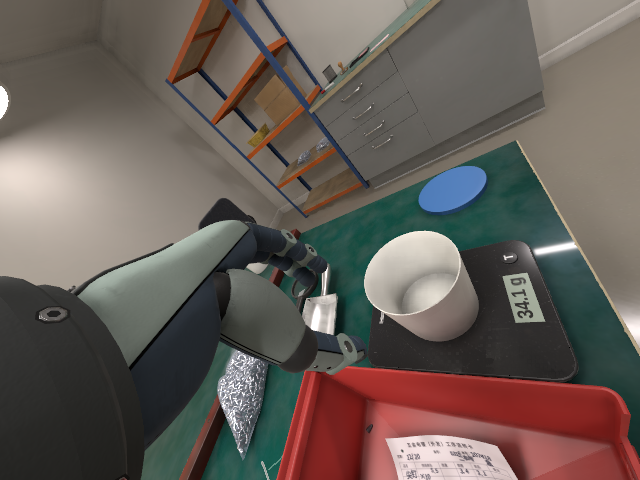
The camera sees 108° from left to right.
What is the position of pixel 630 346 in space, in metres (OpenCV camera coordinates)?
(0.274, 0.094, 0.204)

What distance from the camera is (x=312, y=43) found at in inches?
74.37

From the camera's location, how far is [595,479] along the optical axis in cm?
17.4

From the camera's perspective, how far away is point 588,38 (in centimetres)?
150.3

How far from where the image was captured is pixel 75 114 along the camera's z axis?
2006 millimetres

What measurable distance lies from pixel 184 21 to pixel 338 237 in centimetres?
262.0

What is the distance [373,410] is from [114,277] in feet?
1.141

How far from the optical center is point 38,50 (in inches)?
75.28

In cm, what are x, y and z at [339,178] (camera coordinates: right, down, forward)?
(22.3, -70.5, 264.9)

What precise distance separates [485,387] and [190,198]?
2.887 meters

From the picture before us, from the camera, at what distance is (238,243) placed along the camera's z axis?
0.098 meters

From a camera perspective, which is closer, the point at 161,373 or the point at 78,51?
the point at 161,373

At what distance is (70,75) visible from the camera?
2.057m

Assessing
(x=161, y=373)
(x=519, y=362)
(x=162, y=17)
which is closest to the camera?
(x=161, y=373)

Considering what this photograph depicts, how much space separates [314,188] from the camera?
9.830 ft

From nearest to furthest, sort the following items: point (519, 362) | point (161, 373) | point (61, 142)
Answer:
point (161, 373) < point (519, 362) < point (61, 142)

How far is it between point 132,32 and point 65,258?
2.127 metres

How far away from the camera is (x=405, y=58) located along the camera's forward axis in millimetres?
1367

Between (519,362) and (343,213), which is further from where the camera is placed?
(343,213)

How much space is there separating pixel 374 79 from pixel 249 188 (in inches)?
85.62

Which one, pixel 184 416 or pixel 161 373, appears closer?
pixel 161 373

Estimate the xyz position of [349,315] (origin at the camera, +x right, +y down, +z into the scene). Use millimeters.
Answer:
(56, 142, 435)

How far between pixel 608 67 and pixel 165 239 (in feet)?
11.219
